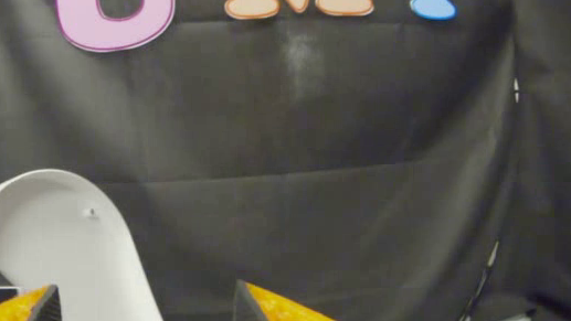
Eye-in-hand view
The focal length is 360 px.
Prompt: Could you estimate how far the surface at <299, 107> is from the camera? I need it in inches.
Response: 29.8 inches

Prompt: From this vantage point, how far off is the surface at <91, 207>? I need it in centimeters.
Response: 48.4 centimeters

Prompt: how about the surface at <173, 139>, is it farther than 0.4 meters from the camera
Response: yes

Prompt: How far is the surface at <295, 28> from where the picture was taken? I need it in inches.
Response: 28.3 inches

